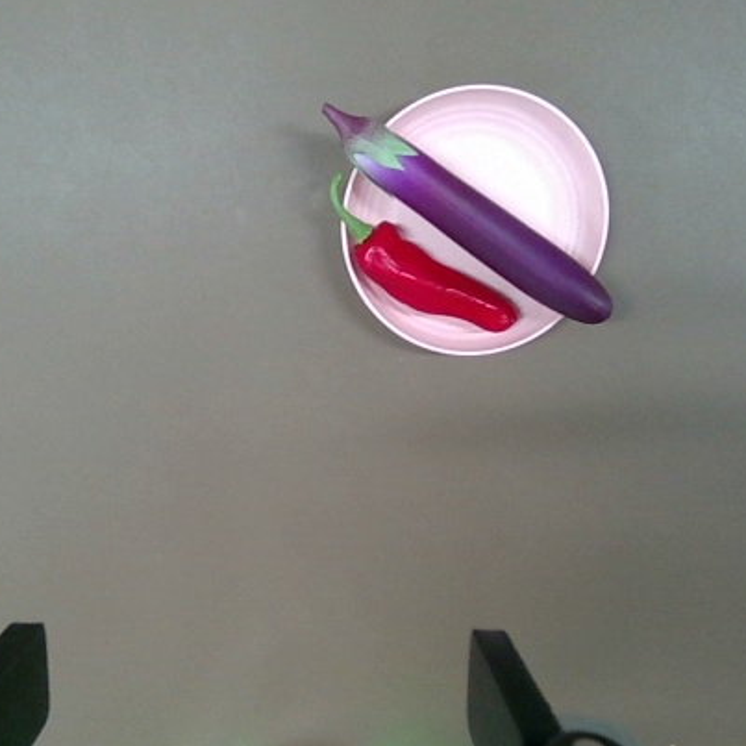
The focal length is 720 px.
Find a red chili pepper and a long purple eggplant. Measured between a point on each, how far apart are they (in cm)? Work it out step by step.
Red chili pepper: pixel (406, 273), depth ≈ 53.5 cm
Long purple eggplant: pixel (465, 215), depth ≈ 50.6 cm
Gap in the image plane ≈ 5.2 cm
Depth gap = 53.5 - 50.6 = 2.9 cm
Total distance = sqrt(gap in the image plane^2 + depth gap^2) = sqrt(5.2^2 + 2.9^2) = 6.0 cm
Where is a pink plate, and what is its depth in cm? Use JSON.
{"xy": [502, 137], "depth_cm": 54.0}
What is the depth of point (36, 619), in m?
0.681
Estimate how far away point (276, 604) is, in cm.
66.0
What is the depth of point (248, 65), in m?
0.545
